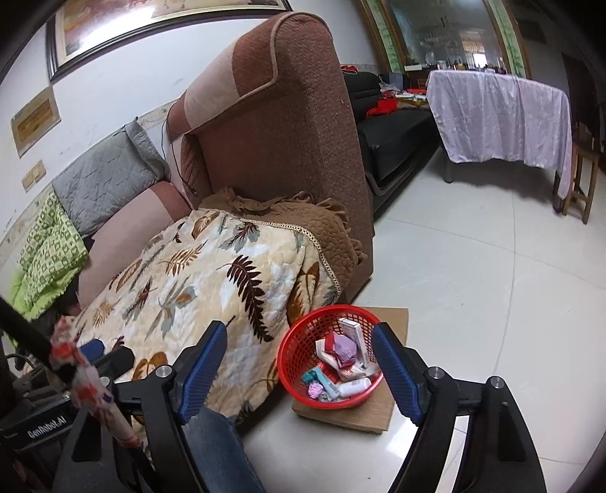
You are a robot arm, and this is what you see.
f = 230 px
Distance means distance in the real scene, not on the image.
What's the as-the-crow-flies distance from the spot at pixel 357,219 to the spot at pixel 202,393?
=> 64.7cm
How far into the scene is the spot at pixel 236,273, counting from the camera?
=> 46.6cm
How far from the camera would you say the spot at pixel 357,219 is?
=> 66.3cm
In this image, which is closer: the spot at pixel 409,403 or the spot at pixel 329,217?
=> The spot at pixel 409,403
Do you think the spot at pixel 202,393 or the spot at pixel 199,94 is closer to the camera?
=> The spot at pixel 202,393
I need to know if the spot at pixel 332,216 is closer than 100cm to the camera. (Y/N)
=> Y
